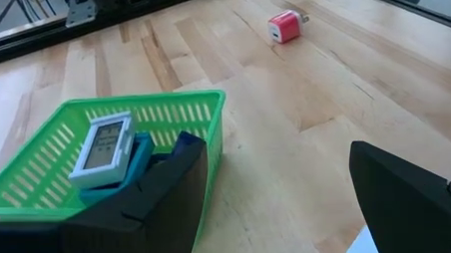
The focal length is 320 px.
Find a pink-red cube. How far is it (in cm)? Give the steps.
Pixel: (285, 26)
Opposite edges: (282, 12), (294, 38)
Apparent size = √((294 - 282)² + (38 - 12)²) = 29 px
True size ≈ 3.6 cm
Depth = focal length · true size / apparent size = 320 · 3.6 / 29 = 39.7 cm
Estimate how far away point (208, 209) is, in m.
0.234
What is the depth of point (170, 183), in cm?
7.3
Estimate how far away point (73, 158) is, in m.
0.274
